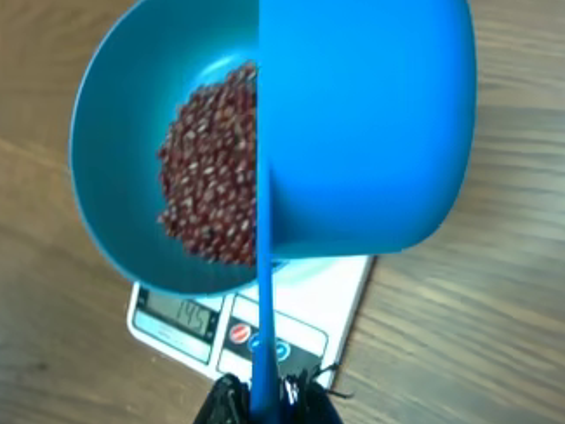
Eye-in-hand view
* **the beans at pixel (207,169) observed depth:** 13 in
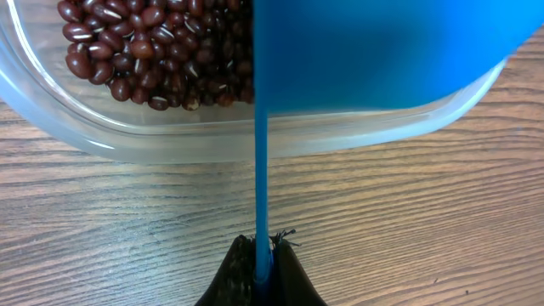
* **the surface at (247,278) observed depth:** 3 in
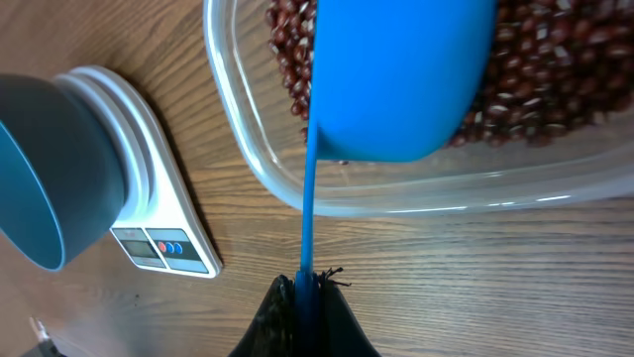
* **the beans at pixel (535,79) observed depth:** 5 in
